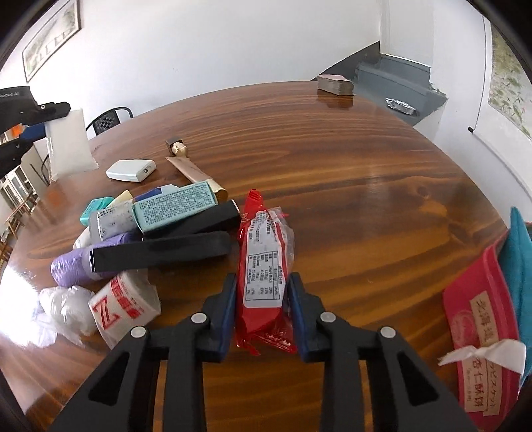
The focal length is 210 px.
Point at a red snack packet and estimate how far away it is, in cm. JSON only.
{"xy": [265, 236], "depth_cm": 12.2}
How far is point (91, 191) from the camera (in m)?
0.258
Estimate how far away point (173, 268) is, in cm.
14.9
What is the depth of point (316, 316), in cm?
8.0
